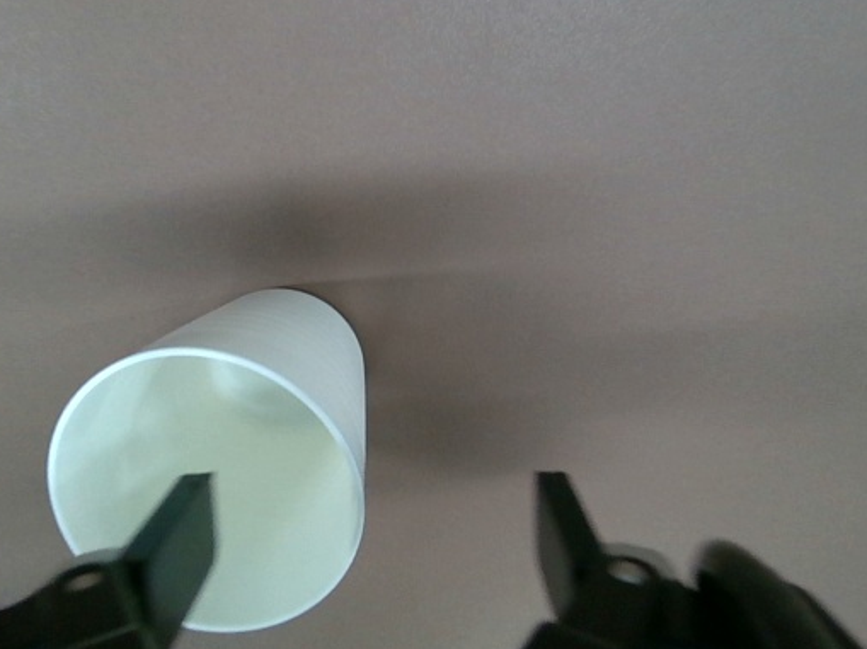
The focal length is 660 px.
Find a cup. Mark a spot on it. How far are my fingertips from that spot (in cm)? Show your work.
Where the fingertips would meet: at (370, 491), depth ≈ 16.4 cm
Cup: at (249, 394), depth ≈ 23.0 cm
Ahead = object depth - fingertip depth = 23.0 - 16.4 = 6.6 cm
Right of the fingertips ≈ -4.7 cm
Down from the fingertips ≈ -1.0 cm
Straight-line distance = √(ahead² + right² + down²) = √(6.6² + (-4.7)² + (-1.0)²) = 8.2 cm
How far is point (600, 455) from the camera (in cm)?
23.4
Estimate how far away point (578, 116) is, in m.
0.207
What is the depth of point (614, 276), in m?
0.219
